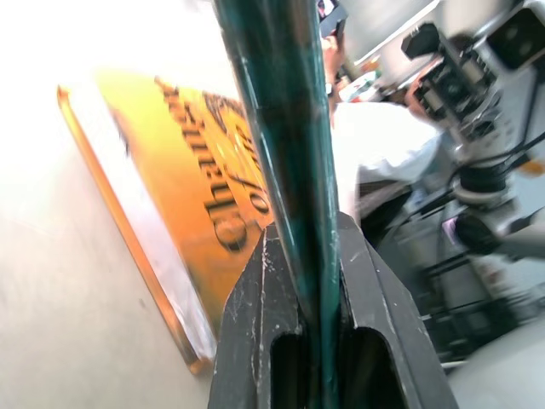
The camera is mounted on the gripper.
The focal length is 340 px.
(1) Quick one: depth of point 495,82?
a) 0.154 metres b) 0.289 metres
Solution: b) 0.289 metres
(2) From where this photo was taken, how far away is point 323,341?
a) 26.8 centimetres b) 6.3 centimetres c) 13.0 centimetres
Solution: b) 6.3 centimetres
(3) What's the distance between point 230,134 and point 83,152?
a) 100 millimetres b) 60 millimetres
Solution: a) 100 millimetres
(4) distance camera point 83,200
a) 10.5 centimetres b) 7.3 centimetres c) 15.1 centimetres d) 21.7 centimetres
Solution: c) 15.1 centimetres
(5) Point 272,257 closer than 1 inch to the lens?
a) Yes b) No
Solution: b) No
